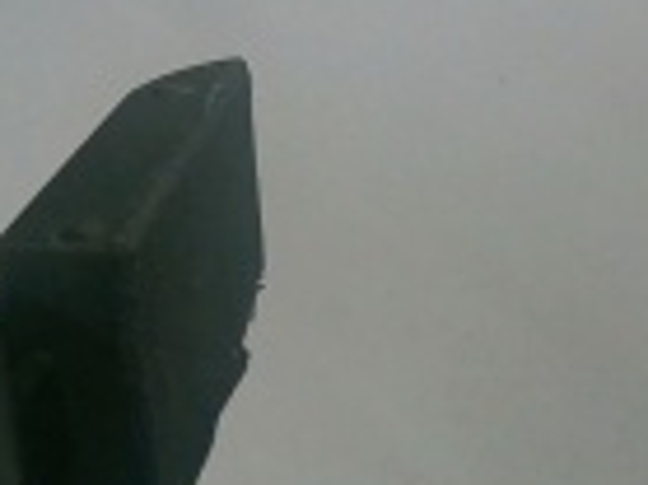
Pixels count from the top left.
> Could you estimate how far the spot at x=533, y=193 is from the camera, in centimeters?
22.5 cm.
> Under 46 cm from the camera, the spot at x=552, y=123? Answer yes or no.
Yes.
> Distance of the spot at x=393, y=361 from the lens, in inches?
8.2 in.
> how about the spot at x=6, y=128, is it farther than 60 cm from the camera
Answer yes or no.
No.
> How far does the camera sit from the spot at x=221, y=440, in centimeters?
20.6 cm.
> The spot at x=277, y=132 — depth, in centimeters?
24.4 cm.
